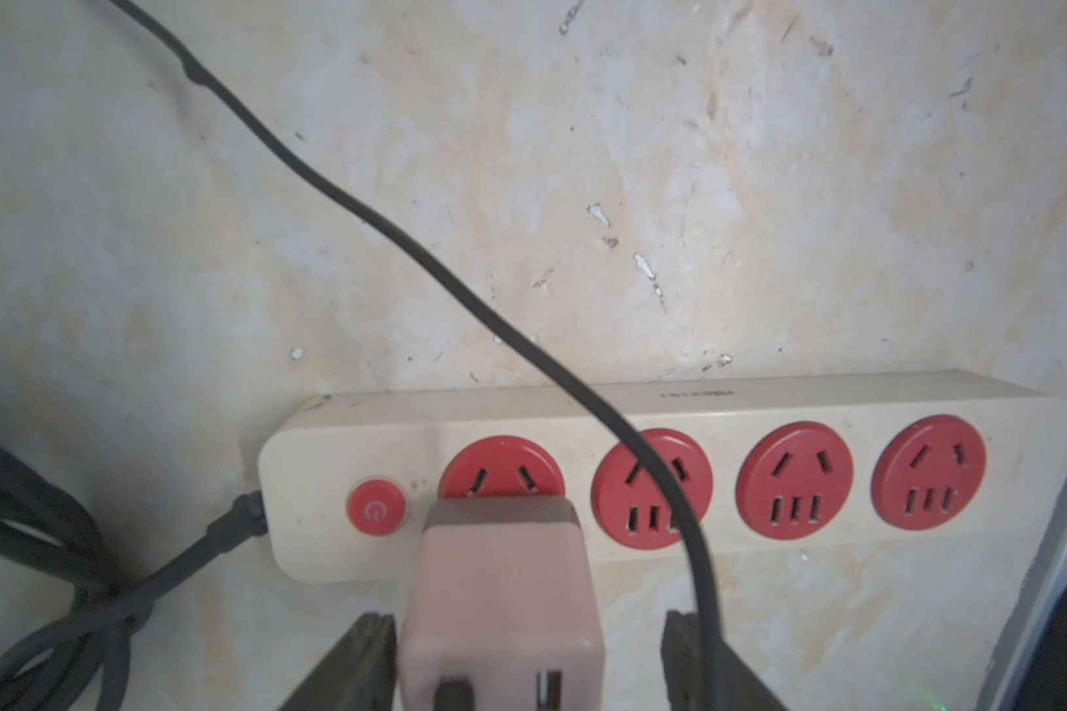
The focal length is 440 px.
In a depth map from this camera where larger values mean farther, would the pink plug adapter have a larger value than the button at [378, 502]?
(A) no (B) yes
(A)
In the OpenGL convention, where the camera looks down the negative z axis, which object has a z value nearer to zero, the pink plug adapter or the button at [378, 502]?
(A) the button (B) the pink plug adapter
(B)
